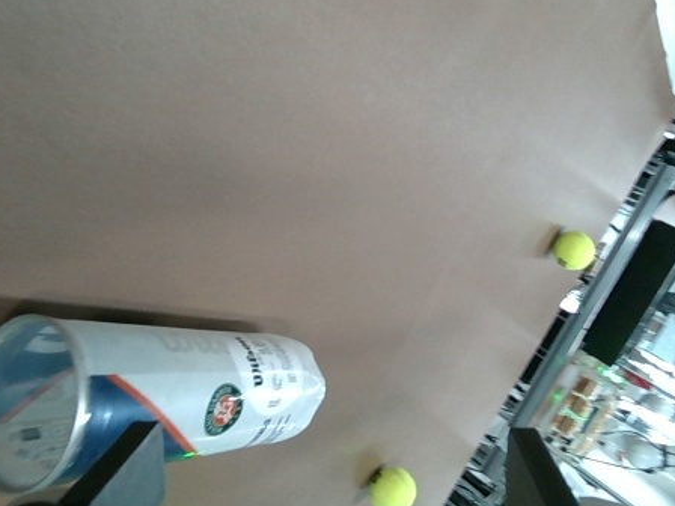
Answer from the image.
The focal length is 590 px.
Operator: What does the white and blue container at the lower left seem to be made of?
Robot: It seems to be made of clear plastic with a printed covering.
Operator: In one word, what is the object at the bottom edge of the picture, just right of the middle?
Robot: Ball
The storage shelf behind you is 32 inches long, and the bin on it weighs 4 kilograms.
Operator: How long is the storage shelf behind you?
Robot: The storage shelf is 32 inches long.
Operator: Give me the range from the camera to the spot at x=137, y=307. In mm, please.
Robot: 338 mm
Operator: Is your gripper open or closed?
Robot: My gripper is open.
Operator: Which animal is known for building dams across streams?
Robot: Beavers are known for building dams across streams.
